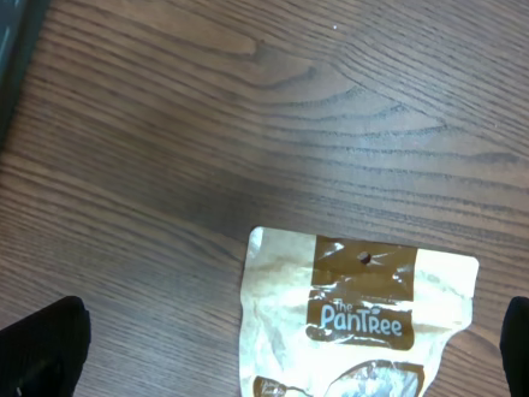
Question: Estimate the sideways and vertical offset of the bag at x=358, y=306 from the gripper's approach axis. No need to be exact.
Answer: Right: 2 inches, down: 5 inches.

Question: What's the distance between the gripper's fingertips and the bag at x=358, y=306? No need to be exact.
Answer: About 7 inches.

